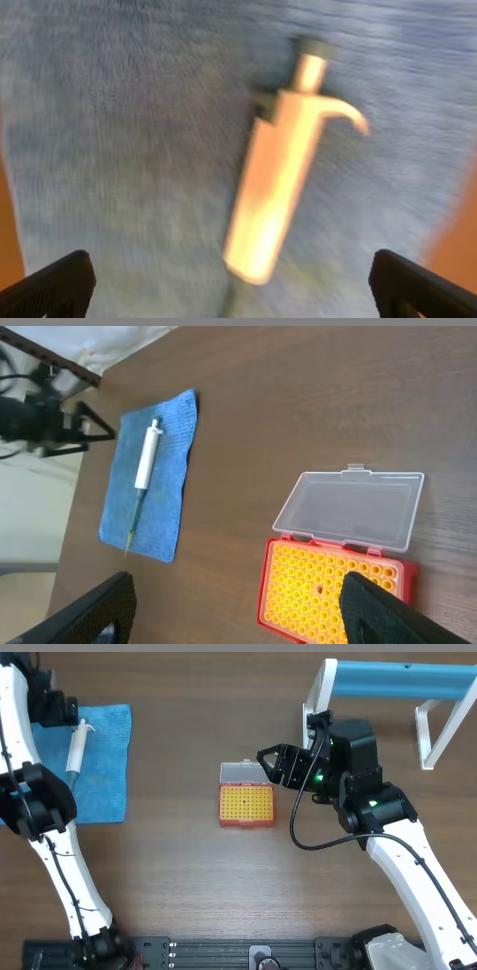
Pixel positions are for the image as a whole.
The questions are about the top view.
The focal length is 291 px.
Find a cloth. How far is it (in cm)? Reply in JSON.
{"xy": [123, 134], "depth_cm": 17.9}
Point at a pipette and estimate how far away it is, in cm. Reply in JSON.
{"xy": [279, 193], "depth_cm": 16.5}
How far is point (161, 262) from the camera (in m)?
0.212
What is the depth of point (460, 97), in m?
0.157
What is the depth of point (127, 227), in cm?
20.3
